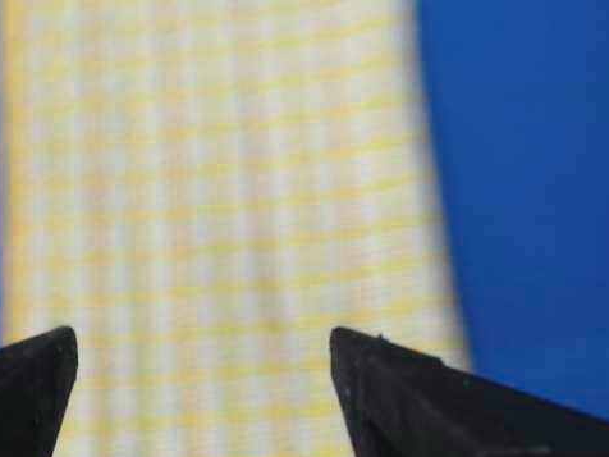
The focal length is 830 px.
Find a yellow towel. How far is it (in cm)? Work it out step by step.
Position in the image: (215, 182)
Edge pixels: (3, 296), (448, 284)
Span in the image = √((448 - 3)² + (296 - 284)²) = 445 px
True span ≈ 14.0 cm
Depth = focal length × true span / span in the image = 830 × 14.0 / 445 = 26.1 cm
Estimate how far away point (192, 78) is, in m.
0.28
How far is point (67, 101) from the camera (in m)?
0.29
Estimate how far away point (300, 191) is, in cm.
26.4
